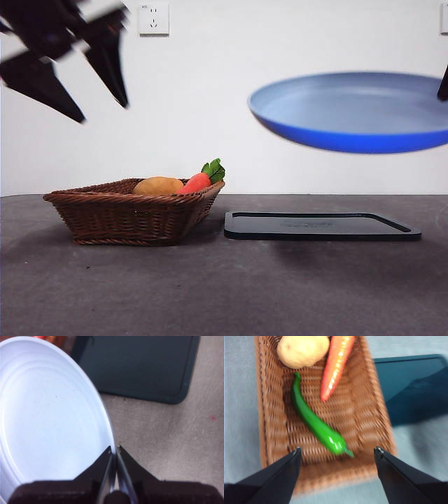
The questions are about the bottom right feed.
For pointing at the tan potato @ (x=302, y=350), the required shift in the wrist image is up.
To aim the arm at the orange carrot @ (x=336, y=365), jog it 0.5 cm to the left and 6.3 cm up.
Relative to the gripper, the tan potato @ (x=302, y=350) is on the left.
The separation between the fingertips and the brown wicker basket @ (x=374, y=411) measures 17.3 cm.
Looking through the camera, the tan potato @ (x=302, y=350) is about 26.7 cm away.
